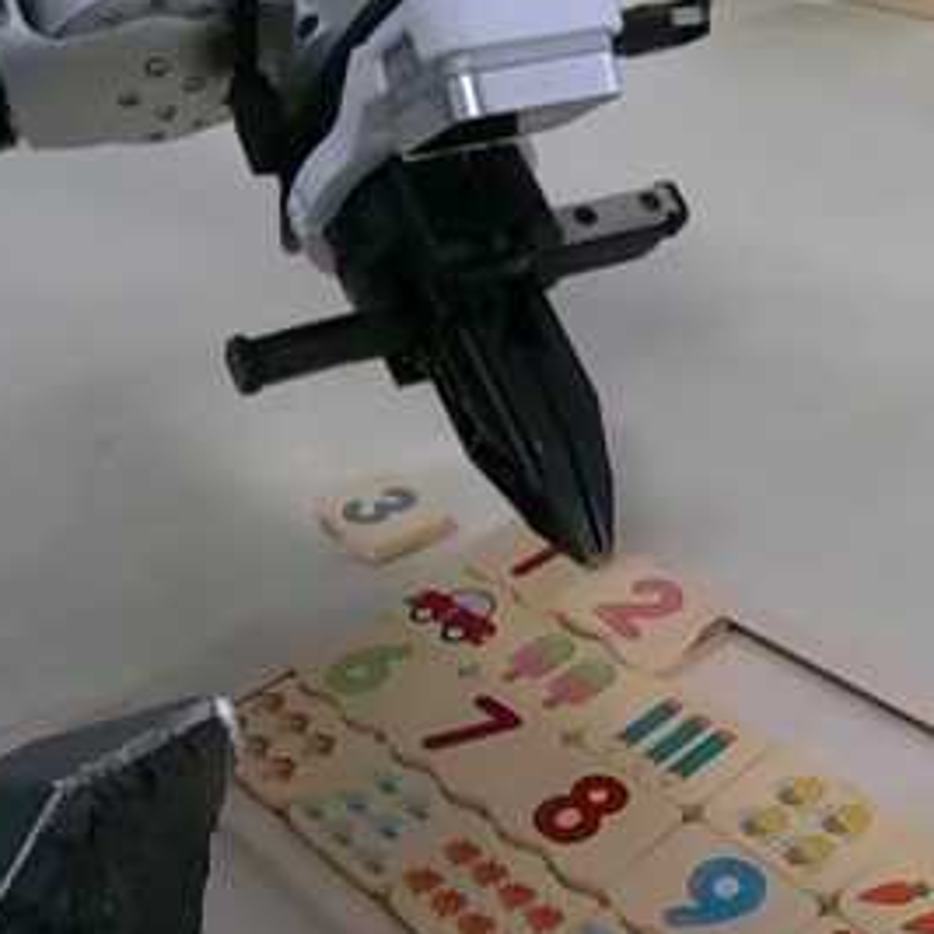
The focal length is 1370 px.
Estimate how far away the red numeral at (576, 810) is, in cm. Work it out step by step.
Physical size ≈ 2.0 cm
Edges: (547, 837), (615, 776)
Apparent size = √((615 − 547)² + (837 − 776)²) = 91 px
Depth = focal length × physical size ÷ apparent size = 1370 × 2.0 ÷ 91 = 30.1 cm
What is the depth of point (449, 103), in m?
0.286
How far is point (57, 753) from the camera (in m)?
0.082
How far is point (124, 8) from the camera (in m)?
0.332
